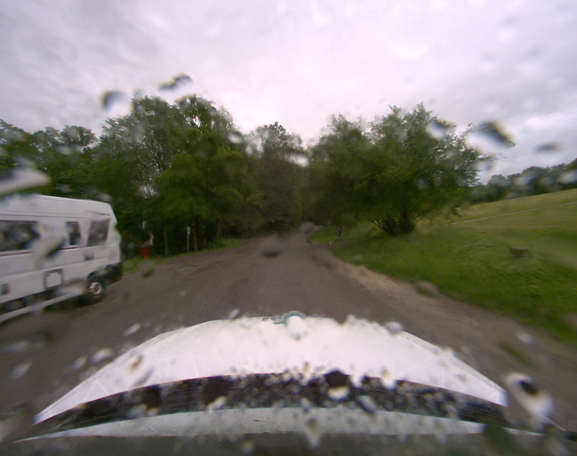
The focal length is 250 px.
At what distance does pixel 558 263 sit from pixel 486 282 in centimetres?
122

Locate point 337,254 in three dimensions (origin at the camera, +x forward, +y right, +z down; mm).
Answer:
(13082, 2541, 1380)

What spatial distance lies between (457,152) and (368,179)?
3832 millimetres

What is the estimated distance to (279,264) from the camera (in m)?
9.78

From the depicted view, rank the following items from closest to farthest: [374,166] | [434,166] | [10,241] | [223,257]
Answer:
[10,241] → [434,166] → [374,166] → [223,257]

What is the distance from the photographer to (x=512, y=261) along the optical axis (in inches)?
231

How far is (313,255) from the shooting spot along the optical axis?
12.7 metres

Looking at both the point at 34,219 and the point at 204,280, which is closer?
the point at 34,219

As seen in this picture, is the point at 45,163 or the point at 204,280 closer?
the point at 204,280

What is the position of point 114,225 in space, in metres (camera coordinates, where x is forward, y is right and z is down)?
(6.37, -4.66, -0.07)

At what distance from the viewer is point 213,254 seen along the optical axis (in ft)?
49.9

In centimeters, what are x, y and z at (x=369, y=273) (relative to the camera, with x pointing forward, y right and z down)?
(849, 272, 153)

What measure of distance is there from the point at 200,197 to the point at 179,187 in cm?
244

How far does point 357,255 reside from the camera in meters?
11.2

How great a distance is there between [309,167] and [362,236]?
7.67 meters

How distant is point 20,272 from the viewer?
13.0 feet

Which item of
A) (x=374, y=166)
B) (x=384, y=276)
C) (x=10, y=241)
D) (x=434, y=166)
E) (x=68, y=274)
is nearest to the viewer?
(x=10, y=241)

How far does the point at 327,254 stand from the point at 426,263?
5.94m

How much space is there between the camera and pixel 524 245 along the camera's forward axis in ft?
19.7

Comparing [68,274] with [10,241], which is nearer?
[10,241]

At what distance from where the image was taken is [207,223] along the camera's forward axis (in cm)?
2712

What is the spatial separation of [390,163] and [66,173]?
26.7 meters

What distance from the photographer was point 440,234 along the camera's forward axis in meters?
10.7
